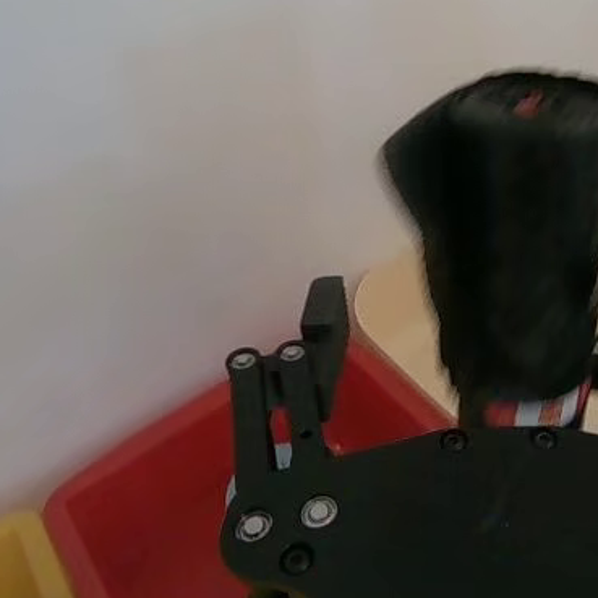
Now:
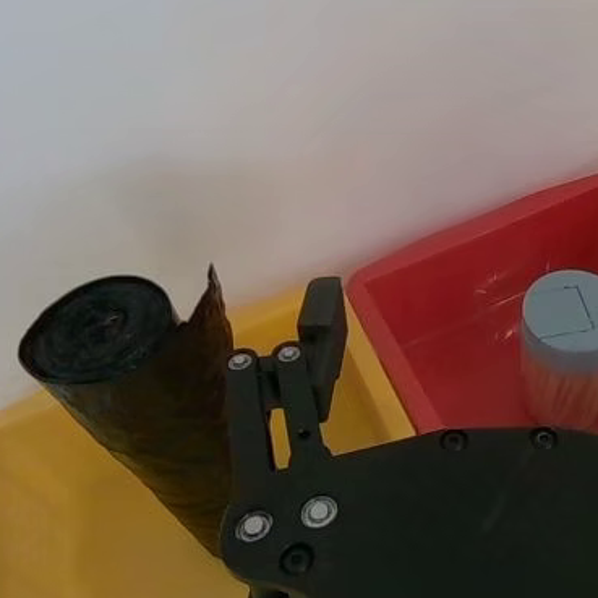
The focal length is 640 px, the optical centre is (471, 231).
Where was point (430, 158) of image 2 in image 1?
[126, 353]
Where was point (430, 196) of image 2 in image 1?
[136, 389]
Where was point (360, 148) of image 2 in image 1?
[35, 363]
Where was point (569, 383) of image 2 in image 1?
hidden
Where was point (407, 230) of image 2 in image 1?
[117, 427]
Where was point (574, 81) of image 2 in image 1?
[275, 251]
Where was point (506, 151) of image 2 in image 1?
[216, 327]
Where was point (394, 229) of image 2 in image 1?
[100, 430]
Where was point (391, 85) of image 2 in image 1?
[58, 296]
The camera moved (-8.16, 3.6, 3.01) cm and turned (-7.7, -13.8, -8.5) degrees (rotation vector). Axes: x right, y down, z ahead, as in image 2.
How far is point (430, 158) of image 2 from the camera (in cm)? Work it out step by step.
In image 1: (126, 353)
Lens distortion: small
Corrected for the turn = (126, 353) rotated by (7.7, 13.8, 8.5) degrees = (301, 222)
Disparity in x = 301 - 430 = -129 px
Pixels from centre = 301 - 471 = -170 px
Depth = (focal length * move right - pixels from centre * move ahead) / disparity = (640 * (-8.16) - (-170) * 3.01) / (-129) = (-5222.4 - (-511.7)) / (-129) = -4710.7 / (-129) = 36.5 cm
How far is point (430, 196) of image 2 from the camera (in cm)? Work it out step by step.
In image 1: (136, 389)
Lens distortion: small
Corrected for the turn = (136, 389) rotated by (7.7, 13.8, 8.5) degrees = (306, 255)
Disparity in x = 306 - 430 = -124 px
Pixels from centre = 306 - 471 = -165 px
Depth = (focal length * move right - pixels from centre * move ahead) / disparity = (640 * (-8.16) - (-165) * 3.01) / (-124) = (-5222.4 - (-496.65)) / (-124) = -4725.75 / (-124) = 38.1 cm
